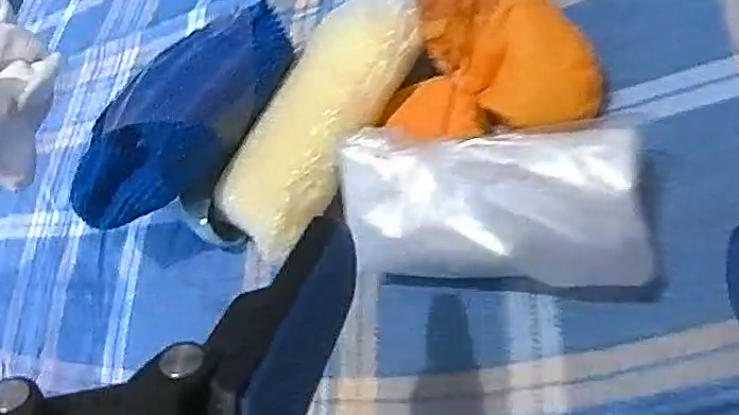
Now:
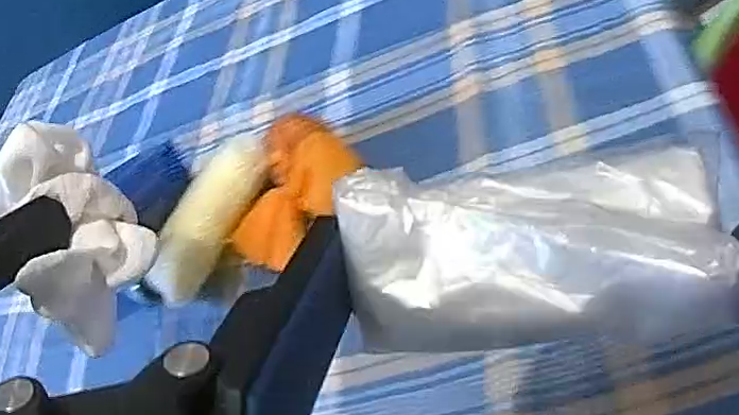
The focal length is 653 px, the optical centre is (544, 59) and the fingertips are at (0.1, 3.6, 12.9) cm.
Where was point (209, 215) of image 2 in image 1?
[332, 117]
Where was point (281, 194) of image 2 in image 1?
[451, 86]
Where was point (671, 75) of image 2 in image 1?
out of view
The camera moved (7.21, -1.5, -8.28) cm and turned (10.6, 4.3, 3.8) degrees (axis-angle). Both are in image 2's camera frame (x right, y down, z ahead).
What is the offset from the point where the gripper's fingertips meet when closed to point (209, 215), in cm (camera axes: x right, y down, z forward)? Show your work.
Same point in image 1: (332, 117)
Lens distortion: too large to triangulate
Depth by eye ≈ 24.1 cm
Right of the camera ≈ -14.0 cm
Down from the camera ≈ 6.5 cm
From the fingertips = (right, down, depth) − fingertips = (-14.0, 6.5, 24.1) − (0.1, 3.6, 12.9) = (-14.1, 2.9, 11.2) cm
If I closed now, would that point be between the fingertips? no
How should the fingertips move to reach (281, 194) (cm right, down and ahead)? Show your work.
Same point in image 1: (451, 86)
Lens distortion: too large to triangulate
Depth by eye ≈ 25.1 cm
Right of the camera ≈ -10.9 cm
Down from the camera ≈ 5.6 cm
From the fingertips = (right, down, depth) − fingertips = (-10.9, 5.6, 25.1) − (0.1, 3.6, 12.9) = (-11.0, 2.0, 12.2) cm
If I closed now, would that point be between the fingertips? no
